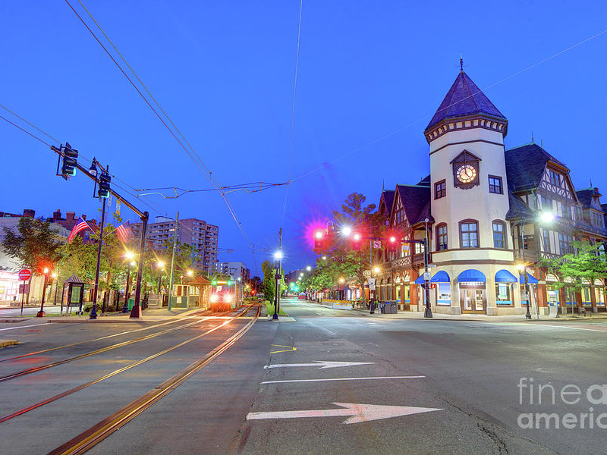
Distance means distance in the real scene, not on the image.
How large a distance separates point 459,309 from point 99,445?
36.0 m

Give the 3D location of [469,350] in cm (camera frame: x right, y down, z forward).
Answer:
(522, 388, 1178)

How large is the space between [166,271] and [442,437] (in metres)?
52.3

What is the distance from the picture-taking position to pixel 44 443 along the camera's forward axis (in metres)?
4.33

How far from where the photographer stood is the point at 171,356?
35.3 ft

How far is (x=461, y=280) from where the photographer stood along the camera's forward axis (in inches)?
1396

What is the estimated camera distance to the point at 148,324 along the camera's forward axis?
22.7m

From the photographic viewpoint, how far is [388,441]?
14.2 feet

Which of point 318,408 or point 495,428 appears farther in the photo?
point 318,408

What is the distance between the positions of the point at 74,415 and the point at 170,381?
211 cm

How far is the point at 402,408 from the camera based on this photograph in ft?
18.4

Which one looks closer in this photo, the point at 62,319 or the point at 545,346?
the point at 545,346

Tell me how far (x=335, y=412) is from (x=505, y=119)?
4082cm

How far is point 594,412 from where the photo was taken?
5.39 metres

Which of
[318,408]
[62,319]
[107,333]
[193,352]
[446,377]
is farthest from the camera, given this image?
[62,319]

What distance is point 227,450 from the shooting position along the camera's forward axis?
4122 mm

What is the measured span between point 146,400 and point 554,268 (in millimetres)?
41263

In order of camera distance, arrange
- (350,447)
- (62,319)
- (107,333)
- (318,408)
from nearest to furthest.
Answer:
(350,447) → (318,408) → (107,333) → (62,319)

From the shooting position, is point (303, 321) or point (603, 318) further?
point (603, 318)

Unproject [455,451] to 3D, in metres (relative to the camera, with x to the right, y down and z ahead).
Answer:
(1.64, 2.42, 4.04)

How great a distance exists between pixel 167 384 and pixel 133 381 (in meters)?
0.85

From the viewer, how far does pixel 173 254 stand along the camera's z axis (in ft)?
110

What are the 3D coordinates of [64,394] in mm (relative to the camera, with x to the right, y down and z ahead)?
(-3958, 2774, 6434)
